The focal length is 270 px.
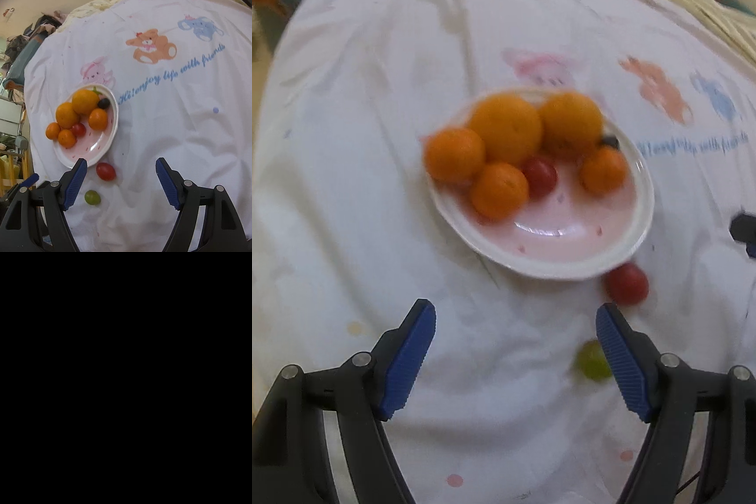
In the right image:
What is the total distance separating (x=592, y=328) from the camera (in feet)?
0.646

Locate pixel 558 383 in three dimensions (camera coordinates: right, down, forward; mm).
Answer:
(38, 96, 178)

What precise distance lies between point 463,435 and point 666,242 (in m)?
0.232

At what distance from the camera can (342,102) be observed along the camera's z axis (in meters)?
0.208

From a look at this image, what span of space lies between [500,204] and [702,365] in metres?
0.222

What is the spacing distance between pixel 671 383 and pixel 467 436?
0.144 m

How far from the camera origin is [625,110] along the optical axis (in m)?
0.265

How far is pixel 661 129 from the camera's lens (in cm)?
25.7

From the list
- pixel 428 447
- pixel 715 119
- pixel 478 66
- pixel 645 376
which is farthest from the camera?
pixel 715 119

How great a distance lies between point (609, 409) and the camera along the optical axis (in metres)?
0.171

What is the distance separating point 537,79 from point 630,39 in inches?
9.95

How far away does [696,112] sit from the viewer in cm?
28.8

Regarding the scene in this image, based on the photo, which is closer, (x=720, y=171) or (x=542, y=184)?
(x=542, y=184)

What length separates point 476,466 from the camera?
14.1 cm

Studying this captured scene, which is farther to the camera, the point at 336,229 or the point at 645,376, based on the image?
the point at 336,229

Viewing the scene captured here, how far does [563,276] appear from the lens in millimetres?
181

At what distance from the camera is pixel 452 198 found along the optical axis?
195 millimetres

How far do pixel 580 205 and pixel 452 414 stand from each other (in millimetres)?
196

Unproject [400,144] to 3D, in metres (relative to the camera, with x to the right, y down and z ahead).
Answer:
(-0.090, -0.091, 0.211)

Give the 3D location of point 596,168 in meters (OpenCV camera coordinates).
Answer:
(0.078, -0.070, 0.212)

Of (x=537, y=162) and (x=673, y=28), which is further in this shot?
(x=673, y=28)

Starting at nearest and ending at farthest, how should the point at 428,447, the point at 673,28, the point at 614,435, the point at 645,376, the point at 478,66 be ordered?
1. the point at 645,376
2. the point at 428,447
3. the point at 614,435
4. the point at 478,66
5. the point at 673,28
